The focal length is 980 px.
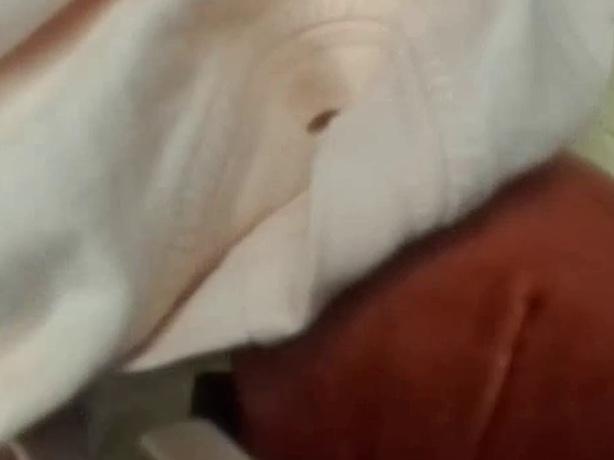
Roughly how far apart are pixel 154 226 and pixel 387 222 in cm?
3.3

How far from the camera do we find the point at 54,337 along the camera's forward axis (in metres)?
0.134

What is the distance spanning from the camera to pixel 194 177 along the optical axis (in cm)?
14.4

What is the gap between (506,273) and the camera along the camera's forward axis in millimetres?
132

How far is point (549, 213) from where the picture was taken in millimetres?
137

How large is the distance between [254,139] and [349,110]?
1.6 cm

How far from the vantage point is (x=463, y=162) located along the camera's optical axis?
0.135 metres

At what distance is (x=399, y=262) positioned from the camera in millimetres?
138

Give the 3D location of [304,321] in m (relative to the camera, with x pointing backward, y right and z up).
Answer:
(-0.138, -0.001, -0.013)

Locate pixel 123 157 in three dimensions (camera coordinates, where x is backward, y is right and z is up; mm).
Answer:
(-136, -26, 10)

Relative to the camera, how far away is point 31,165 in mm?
128

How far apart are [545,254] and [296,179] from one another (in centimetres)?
3.8

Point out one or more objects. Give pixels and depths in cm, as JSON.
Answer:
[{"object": "pale pink printed cloth", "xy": [24, 203], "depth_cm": 12.7}]

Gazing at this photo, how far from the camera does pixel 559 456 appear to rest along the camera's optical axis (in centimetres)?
13.1

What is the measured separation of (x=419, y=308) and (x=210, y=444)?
33 millimetres
